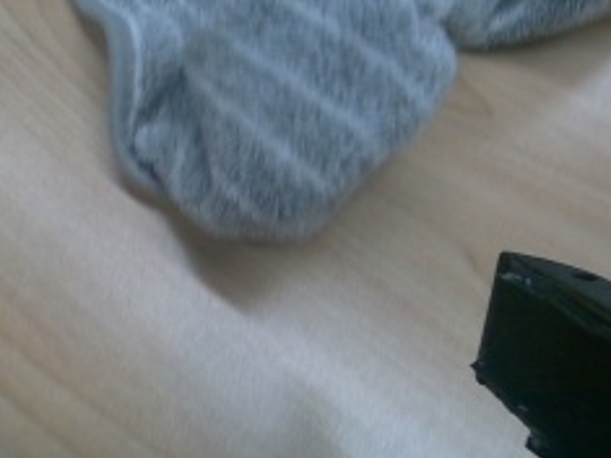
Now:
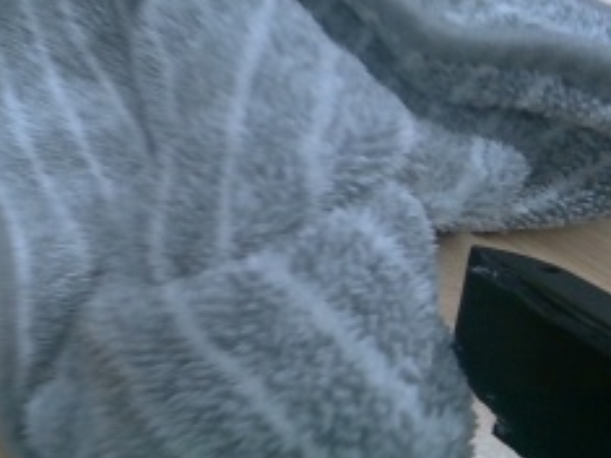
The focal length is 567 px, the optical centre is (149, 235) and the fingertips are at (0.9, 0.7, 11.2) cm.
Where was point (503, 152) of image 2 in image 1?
out of view
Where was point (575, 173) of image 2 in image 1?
out of view
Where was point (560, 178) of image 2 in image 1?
out of view
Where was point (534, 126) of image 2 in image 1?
out of view
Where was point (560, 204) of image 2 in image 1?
[525, 14]
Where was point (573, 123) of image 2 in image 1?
out of view
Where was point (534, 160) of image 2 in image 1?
out of view
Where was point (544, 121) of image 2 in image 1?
out of view
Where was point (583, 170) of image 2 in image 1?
out of view
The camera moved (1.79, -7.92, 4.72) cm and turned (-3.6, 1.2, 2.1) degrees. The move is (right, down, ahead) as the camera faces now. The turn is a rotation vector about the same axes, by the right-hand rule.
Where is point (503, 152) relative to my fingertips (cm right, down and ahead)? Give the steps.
In image 1: out of view, so can't triangulate
Depth ≈ 13.4 cm
Right of the camera = (x - centre x) · depth / focal length = (503 - 149) · 13.4 / 567 = 8.4 cm
Down from the camera = (y - centre y) · depth / focal length = (152 - 235) · 13.4 / 567 = -2.0 cm
From the fingertips = (right, down, depth) - fingertips = (8.4, -2.0, 13.4) - (0.9, 0.7, 11.2) = (7.5, -2.7, 2.2) cm
If I closed now, would that point be between the fingertips? no
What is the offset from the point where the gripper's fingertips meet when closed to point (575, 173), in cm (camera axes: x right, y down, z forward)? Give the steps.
In image 1: out of view, so can't triangulate
Depth ≈ 13.3 cm
Right of the camera = (x - centre x) · depth / focal length = (575 - 149) · 13.3 / 567 = 10.0 cm
Down from the camera = (y - centre y) · depth / focal length = (173 - 235) · 13.3 / 567 = -1.5 cm
From the fingertips = (right, down, depth) - fingertips = (10.0, -1.5, 13.3) - (0.9, 0.7, 11.2) = (9.1, -2.2, 2.1) cm
If I closed now, would that point be between the fingertips? no
